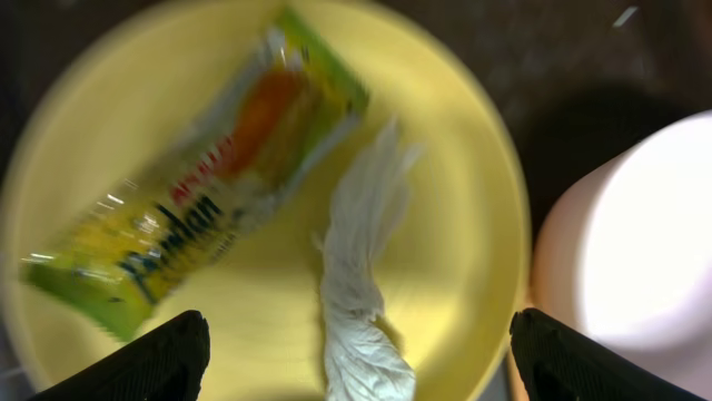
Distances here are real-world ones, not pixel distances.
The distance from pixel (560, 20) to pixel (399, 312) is sixteen centimetres.
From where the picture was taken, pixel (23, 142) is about fifteen centimetres away.
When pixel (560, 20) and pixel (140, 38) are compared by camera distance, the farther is pixel (560, 20).
